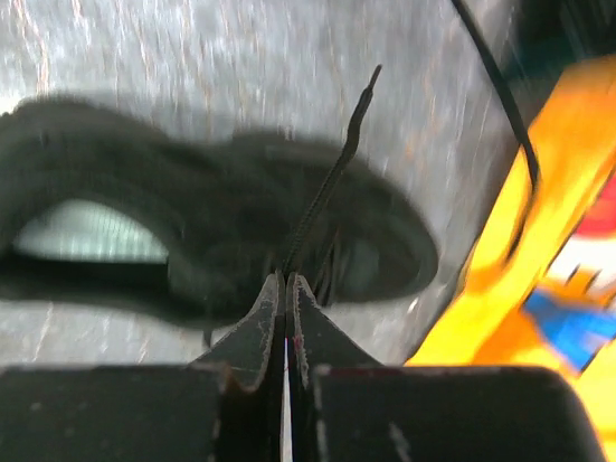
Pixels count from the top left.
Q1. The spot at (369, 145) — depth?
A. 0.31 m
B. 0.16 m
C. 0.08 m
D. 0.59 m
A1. A.

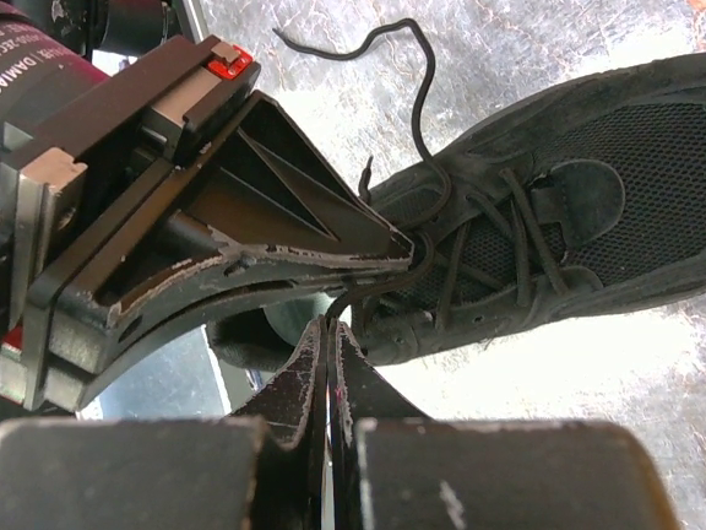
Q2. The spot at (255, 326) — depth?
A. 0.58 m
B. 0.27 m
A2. B.

